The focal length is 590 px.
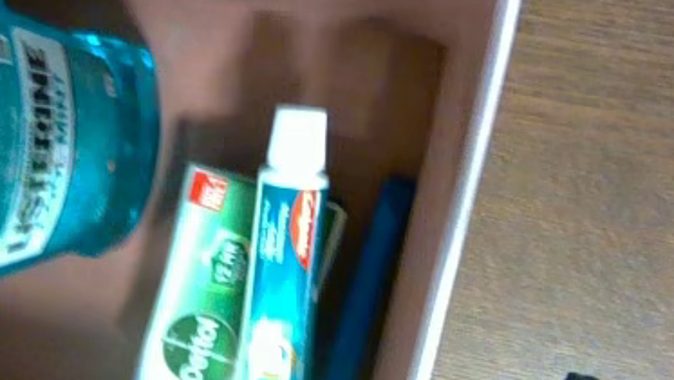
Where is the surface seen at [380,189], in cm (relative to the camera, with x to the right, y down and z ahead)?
(1.5, 0.0, 22.1)

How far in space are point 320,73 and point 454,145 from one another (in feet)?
0.269

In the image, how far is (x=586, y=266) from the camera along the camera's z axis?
0.738ft

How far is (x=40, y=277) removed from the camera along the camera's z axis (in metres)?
0.225

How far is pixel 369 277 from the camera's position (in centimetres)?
22.0

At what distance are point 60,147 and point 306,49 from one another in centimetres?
10.3

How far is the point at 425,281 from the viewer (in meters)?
0.148

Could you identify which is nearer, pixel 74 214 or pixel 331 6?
pixel 74 214

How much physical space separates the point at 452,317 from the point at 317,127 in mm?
98

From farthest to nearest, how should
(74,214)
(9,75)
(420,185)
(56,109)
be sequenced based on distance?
1. (420,185)
2. (74,214)
3. (56,109)
4. (9,75)

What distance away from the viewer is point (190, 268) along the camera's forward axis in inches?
7.82

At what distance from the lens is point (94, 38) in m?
0.187

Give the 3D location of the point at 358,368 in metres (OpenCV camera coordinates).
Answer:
(0.008, 0.067, 0.222)

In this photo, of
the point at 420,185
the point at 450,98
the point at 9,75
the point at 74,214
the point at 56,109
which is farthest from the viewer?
the point at 420,185

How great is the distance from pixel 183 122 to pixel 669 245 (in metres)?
0.180

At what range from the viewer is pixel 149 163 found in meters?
0.210

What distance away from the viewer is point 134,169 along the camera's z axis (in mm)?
198

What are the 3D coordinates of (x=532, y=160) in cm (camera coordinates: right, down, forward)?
(6.9, -1.1, 22.3)

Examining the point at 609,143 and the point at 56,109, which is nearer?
the point at 56,109

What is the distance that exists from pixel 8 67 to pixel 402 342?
121mm

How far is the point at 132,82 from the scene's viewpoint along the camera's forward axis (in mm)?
193

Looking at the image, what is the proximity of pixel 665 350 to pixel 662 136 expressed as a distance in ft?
0.249

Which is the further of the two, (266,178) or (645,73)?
(645,73)
